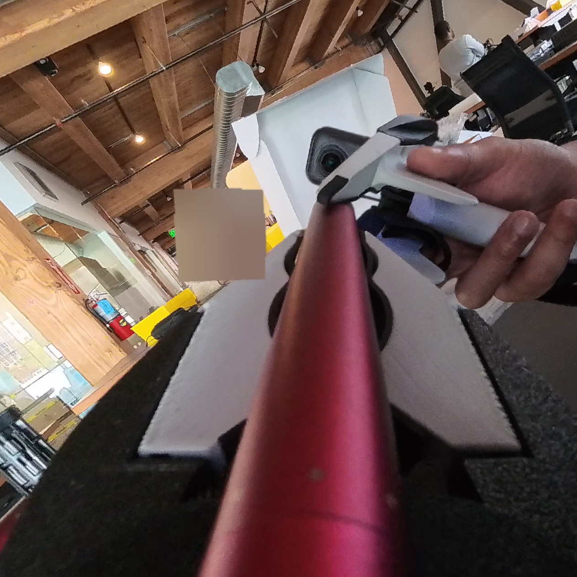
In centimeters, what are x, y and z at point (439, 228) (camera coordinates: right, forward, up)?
(9.1, 20.8, 3.7)

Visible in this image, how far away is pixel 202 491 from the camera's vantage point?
2.54 inches

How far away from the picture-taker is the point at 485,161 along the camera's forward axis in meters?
0.19

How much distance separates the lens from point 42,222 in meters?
4.14

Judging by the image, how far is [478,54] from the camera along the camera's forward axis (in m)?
3.86

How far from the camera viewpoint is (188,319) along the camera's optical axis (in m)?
0.10

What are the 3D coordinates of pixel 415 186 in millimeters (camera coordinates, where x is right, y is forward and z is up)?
(58, 156, 46)

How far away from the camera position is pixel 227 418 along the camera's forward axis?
0.234ft

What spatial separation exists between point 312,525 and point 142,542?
2.3 centimetres

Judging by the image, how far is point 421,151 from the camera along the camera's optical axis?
6.90 inches

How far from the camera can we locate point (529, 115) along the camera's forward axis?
194.8cm

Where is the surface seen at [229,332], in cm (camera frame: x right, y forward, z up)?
(-1.3, 8.9, -1.0)

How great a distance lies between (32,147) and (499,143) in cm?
617.0

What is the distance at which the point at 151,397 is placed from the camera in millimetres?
77

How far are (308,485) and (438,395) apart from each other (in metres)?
0.03

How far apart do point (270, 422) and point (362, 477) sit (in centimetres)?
1.6
